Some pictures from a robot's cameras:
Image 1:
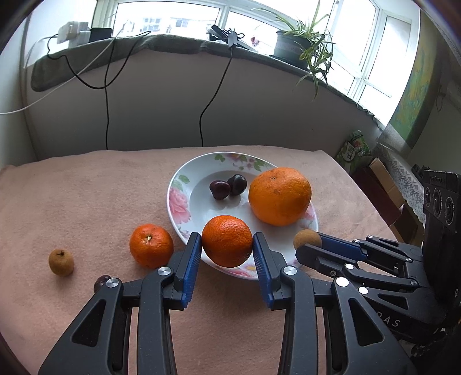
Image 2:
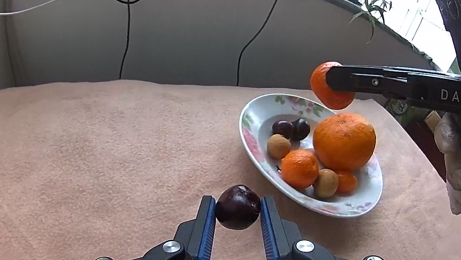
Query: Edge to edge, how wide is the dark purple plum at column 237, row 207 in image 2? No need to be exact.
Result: 0.02 m
